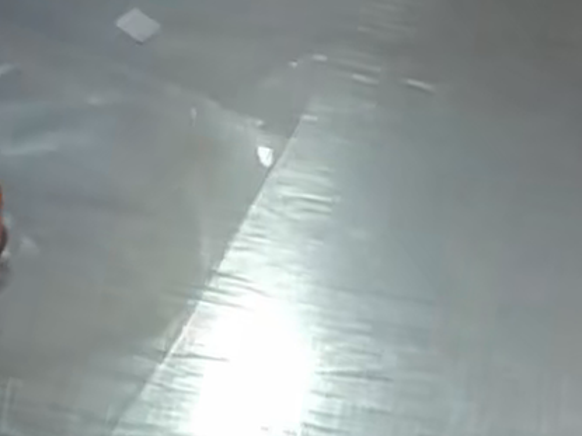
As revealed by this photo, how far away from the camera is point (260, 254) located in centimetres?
54.9

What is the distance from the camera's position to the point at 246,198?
22.34 inches

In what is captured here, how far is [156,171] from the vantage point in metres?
0.571

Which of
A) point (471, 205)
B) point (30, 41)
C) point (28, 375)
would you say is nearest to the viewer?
point (28, 375)

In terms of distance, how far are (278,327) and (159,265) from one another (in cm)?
6.6

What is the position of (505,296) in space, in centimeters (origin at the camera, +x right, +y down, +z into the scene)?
(9.9, 3.7, 53.2)

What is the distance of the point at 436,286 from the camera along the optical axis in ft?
1.765

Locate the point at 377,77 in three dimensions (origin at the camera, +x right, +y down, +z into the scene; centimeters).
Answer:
(4.6, -7.6, 61.1)

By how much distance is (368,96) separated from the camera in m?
0.604

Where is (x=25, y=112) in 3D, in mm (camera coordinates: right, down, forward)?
(-142, -56, 589)

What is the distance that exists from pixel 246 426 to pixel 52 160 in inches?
6.87

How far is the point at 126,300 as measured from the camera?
1.735 ft

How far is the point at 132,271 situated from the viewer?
1.767 ft

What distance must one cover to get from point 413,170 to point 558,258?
85 mm

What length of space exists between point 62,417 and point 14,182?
0.129 meters

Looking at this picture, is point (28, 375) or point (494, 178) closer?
point (28, 375)

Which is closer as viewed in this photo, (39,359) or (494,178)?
(39,359)

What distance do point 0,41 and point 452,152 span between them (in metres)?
0.257

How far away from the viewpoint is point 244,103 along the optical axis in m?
0.596

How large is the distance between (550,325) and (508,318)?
1.9cm

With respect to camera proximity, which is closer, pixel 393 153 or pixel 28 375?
pixel 28 375

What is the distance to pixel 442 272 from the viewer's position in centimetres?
54.2

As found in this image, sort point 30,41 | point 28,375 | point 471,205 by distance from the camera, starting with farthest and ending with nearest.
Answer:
1. point 30,41
2. point 471,205
3. point 28,375
